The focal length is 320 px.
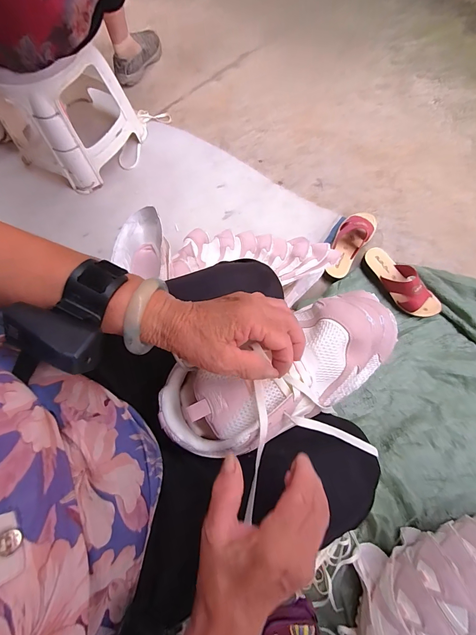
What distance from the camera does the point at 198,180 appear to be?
0.908 meters

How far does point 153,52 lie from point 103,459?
49.79 inches

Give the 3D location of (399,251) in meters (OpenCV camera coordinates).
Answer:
(0.450, -0.182, 0.882)

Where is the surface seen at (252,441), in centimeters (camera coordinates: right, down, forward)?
(1.4, 12.1, 30.9)

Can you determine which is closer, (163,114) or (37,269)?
(37,269)

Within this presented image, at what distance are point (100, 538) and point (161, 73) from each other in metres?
1.276

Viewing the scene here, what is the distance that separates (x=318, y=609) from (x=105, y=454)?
25.11 inches

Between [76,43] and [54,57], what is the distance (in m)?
0.053

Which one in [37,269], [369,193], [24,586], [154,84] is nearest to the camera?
[24,586]

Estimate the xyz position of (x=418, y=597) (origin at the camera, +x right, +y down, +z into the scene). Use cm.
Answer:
(31.1, 48.3, 54.7)

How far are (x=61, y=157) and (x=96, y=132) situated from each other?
210 mm

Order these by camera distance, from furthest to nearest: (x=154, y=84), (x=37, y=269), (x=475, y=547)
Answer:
(x=154, y=84) > (x=475, y=547) > (x=37, y=269)

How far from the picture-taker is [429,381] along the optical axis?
765mm

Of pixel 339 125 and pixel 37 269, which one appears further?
pixel 339 125

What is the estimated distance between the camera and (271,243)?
728 millimetres

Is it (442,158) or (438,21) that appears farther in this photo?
(438,21)

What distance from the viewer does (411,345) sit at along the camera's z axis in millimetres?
791

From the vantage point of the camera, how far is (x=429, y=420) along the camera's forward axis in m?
0.733

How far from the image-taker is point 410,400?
759 millimetres

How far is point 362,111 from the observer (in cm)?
101.7

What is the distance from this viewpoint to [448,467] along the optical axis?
0.712m

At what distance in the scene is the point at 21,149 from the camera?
2.835ft

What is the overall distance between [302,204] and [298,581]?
0.869 meters
